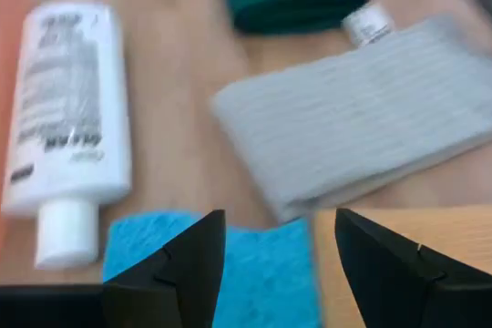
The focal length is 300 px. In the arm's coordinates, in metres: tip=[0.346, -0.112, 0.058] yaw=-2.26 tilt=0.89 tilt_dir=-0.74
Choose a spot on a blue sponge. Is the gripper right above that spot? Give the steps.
Blue sponge: pixel (268, 296)
Going straight down, the gripper lands at: (262, 261)
Error right in the picture ≈ 0.003 m
Error up in the picture ≈ -0.018 m
Picture right, in the arm's axes = (cos(yaw), sin(yaw)) = (cos(-2.26), sin(-2.26)) = (-0.636, -0.772)
Picture up, in the arm's axes = (-sin(yaw), cos(yaw)) = (0.772, -0.636)
Move = error right × picture right + error up × picture up = 0.003 × (-0.636, -0.772) + (-0.018) × (0.772, -0.636) = (-0.016, 0.009) m
New position = tip + move = (0.346, -0.112) + (-0.016, 0.009) = (0.330, -0.103) m
Distance to move = √((-0.016)² + 0.009²) = 0.018 m
Lined up (within 0.02 m)? 0.018 < 0.02, so yes
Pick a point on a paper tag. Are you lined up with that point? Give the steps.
Paper tag: pixel (367, 24)
Going straight down, the gripper lands at: (262, 261)
Error right in the picture ≈ 0.095 m
Error up in the picture ≈ 0.202 m
Picture right, in the arm's axes = (cos(yaw), sin(yaw)) = (cos(-2.26), sin(-2.26)) = (-0.636, -0.772)
Picture up, in the arm's axes = (-sin(yaw), cos(yaw)) = (0.772, -0.636)
Move = error right × picture right + error up × picture up = 0.095 × (-0.636, -0.772) + 0.202 × (0.772, -0.636) = (0.096, -0.202) m
New position = tip + move = (0.346, -0.112) + (0.096, -0.202) = (0.442, -0.314) m
Distance to move = √(0.096² + (-0.202)²) = 0.224 m
Lined up (within 0.02 m)? 0.224 ≥ 0.02, so no
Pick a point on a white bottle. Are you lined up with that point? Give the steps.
White bottle: pixel (69, 151)
Going straight down, the gripper lands at: (262, 261)
Error right in the picture ≈ -0.110 m
Error up in the picture ≈ 0.053 m
Picture right, in the arm's axes = (cos(yaw), sin(yaw)) = (cos(-2.26), sin(-2.26)) = (-0.636, -0.772)
Picture up, in the arm's axes = (-sin(yaw), cos(yaw)) = (0.772, -0.636)
Move = error right × picture right + error up × picture up = -0.110 × (-0.636, -0.772) + 0.053 × (0.772, -0.636) = (0.111, 0.051) m
New position = tip + move = (0.346, -0.112) + (0.111, 0.051) = (0.457, -0.061) m
Distance to move = √(0.111² + 0.051²) = 0.122 m
Lined up (within 0.02 m)? 0.122 ≥ 0.02, so no
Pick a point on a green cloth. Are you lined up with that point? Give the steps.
Green cloth: pixel (261, 16)
Going straight down, the gripper lands at: (262, 261)
Error right in the picture ≈ 0.001 m
Error up in the picture ≈ 0.183 m
Picture right, in the arm's axes = (cos(yaw), sin(yaw)) = (cos(-2.26), sin(-2.26)) = (-0.636, -0.772)
Picture up, in the arm's axes = (-sin(yaw), cos(yaw)) = (0.772, -0.636)
Move = error right × picture right + error up × picture up = 0.001 × (-0.636, -0.772) + 0.183 × (0.772, -0.636) = (0.141, -0.117) m
New position = tip + move = (0.346, -0.112) + (0.141, -0.117) = (0.487, -0.229) m
Distance to move = √(0.141² + (-0.117)²) = 0.183 m
Lined up (within 0.02 m)? 0.183 ≥ 0.02, so no
